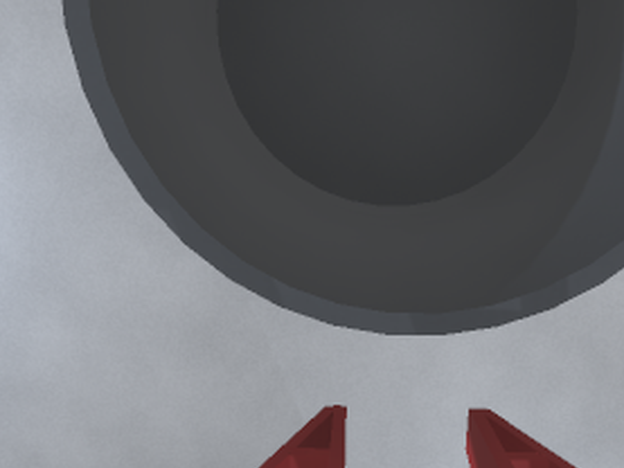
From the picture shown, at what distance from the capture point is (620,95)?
0.377 ft

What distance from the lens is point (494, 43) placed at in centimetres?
14.9

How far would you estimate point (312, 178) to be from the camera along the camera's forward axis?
0.520 ft

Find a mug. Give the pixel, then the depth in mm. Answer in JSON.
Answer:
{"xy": [426, 12], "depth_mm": 149}

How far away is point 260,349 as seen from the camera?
0.173 metres

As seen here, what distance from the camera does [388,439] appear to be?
176 millimetres

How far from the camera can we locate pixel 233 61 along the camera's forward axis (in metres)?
0.154

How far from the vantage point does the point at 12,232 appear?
0.171m
